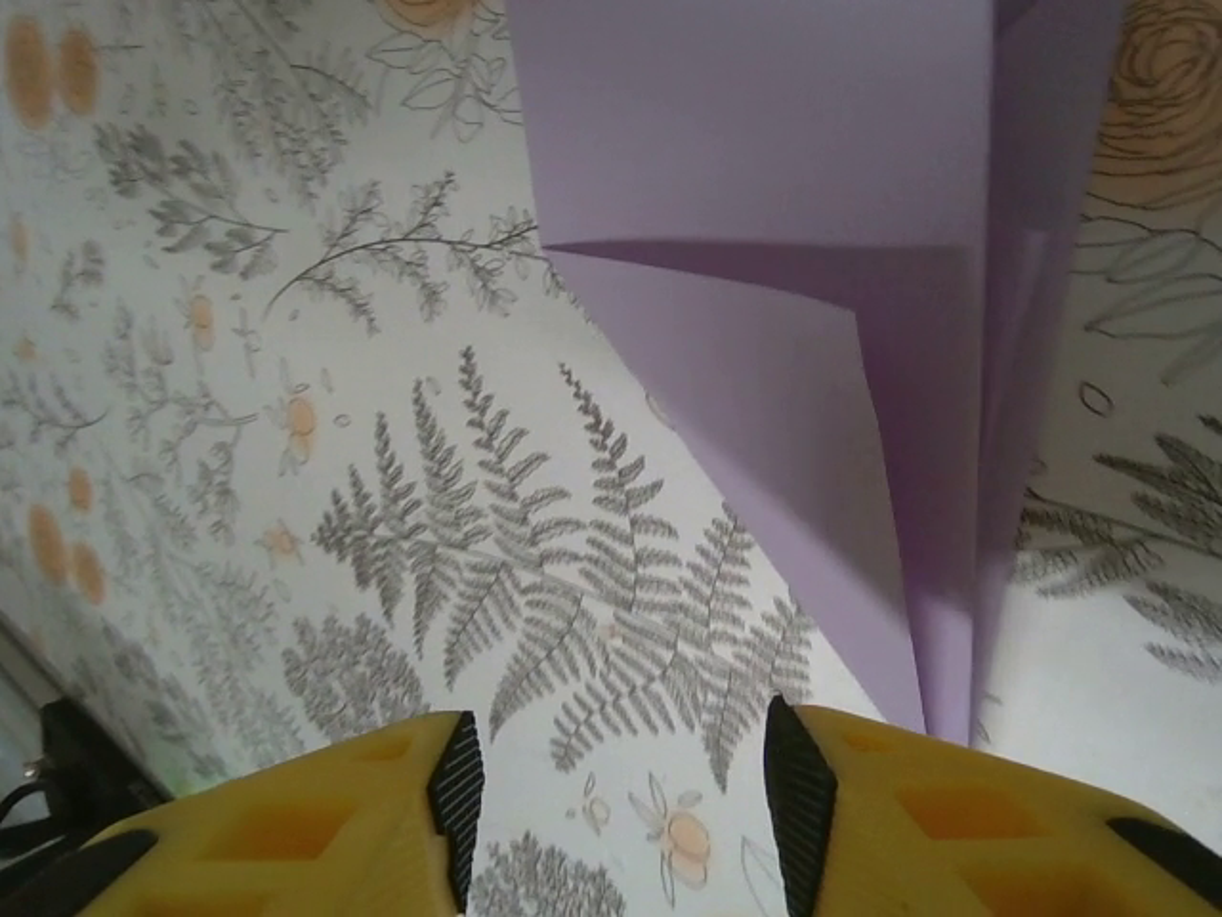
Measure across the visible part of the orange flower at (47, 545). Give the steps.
Physical size ≈ 3.9 cm
Edge pixels: (35, 505), (59, 583)
Size in pixels = √((59 - 35)² + (583 - 505)²) = 82 px
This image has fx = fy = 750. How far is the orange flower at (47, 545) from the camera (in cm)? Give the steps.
Distance = focal length × physical size / size in pixels = 750 × 3.9 / 82 = 35.7 cm
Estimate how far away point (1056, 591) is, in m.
0.12
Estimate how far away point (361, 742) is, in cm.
7.9
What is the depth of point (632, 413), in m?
0.16
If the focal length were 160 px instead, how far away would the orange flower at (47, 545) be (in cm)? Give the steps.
Distance = focal length × physical size / size in pixels = 160 × 3.9 / 82 = 7.6 cm
